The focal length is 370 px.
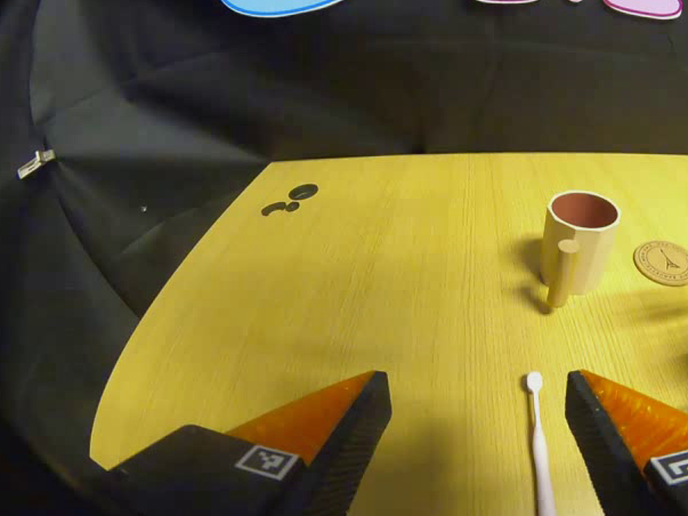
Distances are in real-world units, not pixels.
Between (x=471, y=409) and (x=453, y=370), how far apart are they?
0.047 m

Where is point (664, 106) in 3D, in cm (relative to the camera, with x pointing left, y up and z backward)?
(-53.3, 30.0, -39.8)

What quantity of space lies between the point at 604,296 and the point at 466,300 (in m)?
0.153

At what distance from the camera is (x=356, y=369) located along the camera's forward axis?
1.108ft

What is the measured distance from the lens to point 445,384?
302 millimetres

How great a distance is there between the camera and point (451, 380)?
30.3cm

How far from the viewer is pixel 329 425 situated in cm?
11.3

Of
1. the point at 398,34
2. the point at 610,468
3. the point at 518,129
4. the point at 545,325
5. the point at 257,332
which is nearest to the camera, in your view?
the point at 610,468

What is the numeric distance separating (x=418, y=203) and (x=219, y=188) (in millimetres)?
428

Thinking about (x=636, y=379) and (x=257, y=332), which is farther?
(x=257, y=332)

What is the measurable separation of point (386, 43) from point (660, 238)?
519 mm

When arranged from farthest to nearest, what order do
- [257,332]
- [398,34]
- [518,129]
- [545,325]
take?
[518,129], [398,34], [257,332], [545,325]

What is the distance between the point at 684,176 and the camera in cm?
42.0

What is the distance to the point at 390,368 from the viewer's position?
0.330 meters

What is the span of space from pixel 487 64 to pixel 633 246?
1.247 ft

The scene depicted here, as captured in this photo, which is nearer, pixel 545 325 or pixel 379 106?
pixel 545 325

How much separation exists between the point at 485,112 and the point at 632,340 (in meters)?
0.465

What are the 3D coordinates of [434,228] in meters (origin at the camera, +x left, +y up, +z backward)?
(-0.120, 0.044, -0.477)

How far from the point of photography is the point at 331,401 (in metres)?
0.131

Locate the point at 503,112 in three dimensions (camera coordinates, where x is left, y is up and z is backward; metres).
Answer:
(-0.252, 0.277, -0.520)

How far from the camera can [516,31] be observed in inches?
15.58

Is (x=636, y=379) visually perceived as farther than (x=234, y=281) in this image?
No

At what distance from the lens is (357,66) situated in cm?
51.4
